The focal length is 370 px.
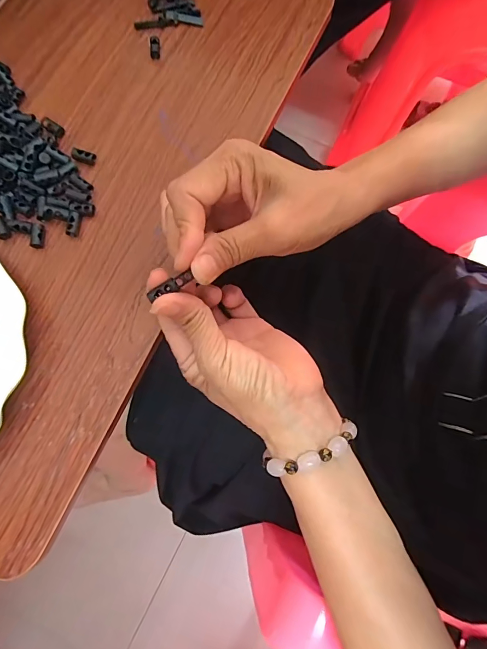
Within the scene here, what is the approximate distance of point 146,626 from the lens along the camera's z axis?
26.18 inches

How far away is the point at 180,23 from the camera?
13.66 inches

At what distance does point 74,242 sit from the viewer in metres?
0.296

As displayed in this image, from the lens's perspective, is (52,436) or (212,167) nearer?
(212,167)

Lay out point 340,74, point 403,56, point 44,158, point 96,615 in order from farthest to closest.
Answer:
point 340,74
point 96,615
point 403,56
point 44,158

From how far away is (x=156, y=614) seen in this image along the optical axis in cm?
67.5

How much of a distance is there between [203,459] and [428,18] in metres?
0.645

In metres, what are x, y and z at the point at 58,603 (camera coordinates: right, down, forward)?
(-0.316, 0.476, 0.637)

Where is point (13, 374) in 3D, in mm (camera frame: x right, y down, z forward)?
(-156, 34, 252)

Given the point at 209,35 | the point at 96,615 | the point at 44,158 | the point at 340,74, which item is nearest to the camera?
the point at 44,158

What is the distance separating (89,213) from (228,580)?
0.725m

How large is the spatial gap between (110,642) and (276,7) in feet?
3.064

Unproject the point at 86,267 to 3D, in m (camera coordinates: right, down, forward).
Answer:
(-0.123, -0.044, 0.291)

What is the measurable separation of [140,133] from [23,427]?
0.254m

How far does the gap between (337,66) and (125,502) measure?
3.624ft

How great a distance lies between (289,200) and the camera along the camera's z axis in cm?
21.4

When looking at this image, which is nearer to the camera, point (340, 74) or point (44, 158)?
point (44, 158)

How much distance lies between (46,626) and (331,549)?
0.666 m

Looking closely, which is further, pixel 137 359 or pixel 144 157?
pixel 144 157

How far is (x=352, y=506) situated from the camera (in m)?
0.225

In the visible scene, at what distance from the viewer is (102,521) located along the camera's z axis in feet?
2.308

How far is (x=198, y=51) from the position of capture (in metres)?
0.348

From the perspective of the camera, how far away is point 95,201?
303mm
